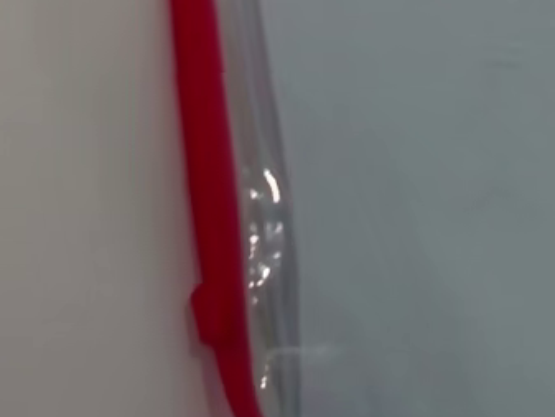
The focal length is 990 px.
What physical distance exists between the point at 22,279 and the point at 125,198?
27mm

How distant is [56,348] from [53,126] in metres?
0.043

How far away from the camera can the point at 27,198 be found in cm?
18.5

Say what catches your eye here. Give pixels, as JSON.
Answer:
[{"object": "zipper", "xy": [200, 119]}, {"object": "bag", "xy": [503, 167]}, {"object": "small red nub", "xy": [205, 323]}]

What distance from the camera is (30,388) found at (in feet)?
0.582

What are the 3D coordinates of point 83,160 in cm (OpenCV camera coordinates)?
(-3.8, -0.9, 19.3)

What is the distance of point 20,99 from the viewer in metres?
0.190

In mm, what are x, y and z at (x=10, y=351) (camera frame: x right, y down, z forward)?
(-47, 25, 176)

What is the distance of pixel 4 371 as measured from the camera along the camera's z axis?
0.175 m

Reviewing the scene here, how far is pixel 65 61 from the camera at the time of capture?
0.196 meters

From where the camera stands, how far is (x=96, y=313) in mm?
187

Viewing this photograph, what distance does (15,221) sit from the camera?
0.183 m

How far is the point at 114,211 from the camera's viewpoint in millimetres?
194
